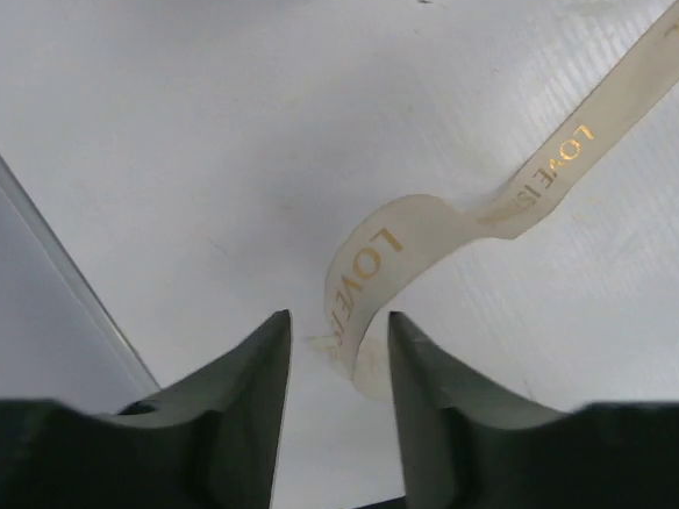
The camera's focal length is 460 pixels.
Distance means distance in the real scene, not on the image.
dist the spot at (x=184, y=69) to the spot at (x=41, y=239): 21.2 cm
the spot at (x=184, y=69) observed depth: 26.7 cm
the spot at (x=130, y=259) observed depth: 32.3 cm
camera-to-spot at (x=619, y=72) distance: 20.6 cm
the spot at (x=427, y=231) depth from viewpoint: 25.2 cm
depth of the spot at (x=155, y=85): 27.5 cm
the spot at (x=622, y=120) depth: 21.1 cm
